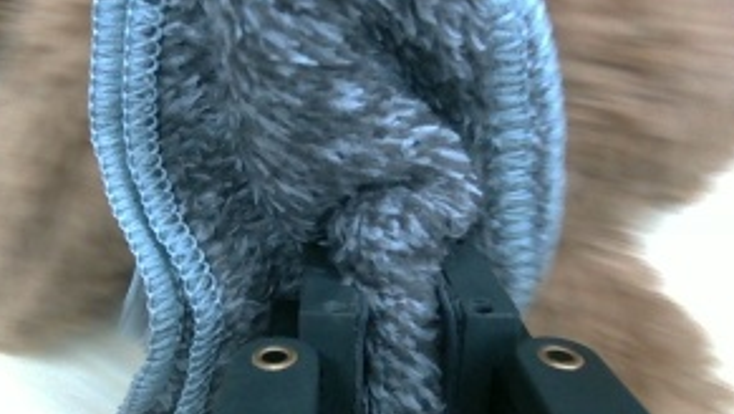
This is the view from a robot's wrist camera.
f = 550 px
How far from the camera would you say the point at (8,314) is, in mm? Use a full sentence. From the lens, the point at (8,314) is about 121 mm away.
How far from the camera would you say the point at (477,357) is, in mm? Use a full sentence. From the lens, the point at (477,357) is about 79 mm away.
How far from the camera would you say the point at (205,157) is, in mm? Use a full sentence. From the lens, the point at (205,157) is about 97 mm away.
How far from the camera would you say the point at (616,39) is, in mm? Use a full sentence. From the lens, the point at (616,39) is about 134 mm away.
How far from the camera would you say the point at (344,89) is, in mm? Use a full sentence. From the lens, the point at (344,89) is about 88 mm away.
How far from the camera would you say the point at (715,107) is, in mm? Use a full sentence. From the lens, the point at (715,107) is about 138 mm away.
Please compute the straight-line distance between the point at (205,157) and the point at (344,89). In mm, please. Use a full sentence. A string stretched from the point at (205,157) to the point at (344,89) would measure 29 mm.
